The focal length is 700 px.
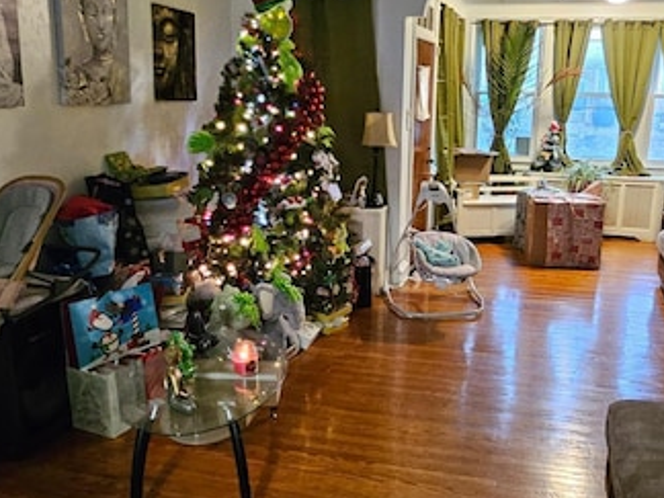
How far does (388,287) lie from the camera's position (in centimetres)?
531

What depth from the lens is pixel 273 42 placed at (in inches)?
157

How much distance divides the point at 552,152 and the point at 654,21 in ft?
5.59

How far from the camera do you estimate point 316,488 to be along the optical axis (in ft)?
9.05

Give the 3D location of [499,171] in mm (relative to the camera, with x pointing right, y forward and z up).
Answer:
(1934, 7979, 888)

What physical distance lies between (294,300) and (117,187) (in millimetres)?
1137

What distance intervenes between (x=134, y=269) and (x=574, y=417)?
7.62 ft

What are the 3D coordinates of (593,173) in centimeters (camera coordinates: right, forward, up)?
(277, 727, 80)

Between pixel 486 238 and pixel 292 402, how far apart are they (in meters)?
4.44

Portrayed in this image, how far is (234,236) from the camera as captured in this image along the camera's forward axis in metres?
4.01

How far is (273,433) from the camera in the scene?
3.24 m

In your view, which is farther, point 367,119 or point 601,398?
point 367,119

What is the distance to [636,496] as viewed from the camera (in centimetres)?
198

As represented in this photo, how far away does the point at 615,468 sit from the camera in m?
2.23

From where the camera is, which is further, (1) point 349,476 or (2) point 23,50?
(2) point 23,50

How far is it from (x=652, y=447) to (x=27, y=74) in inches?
122

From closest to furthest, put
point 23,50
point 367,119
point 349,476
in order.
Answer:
point 349,476 < point 23,50 < point 367,119

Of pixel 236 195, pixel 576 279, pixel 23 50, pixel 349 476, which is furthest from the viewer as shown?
pixel 576 279

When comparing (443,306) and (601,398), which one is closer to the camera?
(601,398)

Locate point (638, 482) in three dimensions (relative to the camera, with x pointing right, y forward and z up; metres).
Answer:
(0.93, 2.03, -0.71)

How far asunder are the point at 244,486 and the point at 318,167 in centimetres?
225

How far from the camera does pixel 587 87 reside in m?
7.72

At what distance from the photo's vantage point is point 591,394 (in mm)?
3586
